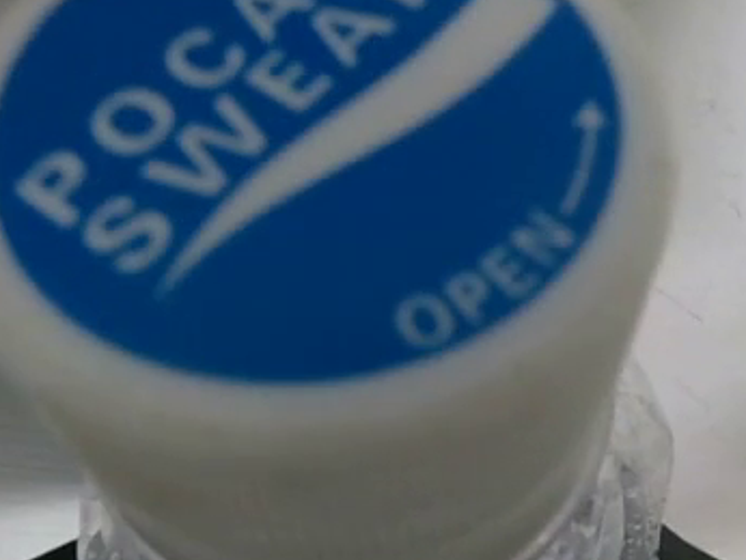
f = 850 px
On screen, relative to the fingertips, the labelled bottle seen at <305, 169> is higher.
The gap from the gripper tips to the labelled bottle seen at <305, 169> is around 4.0 inches.
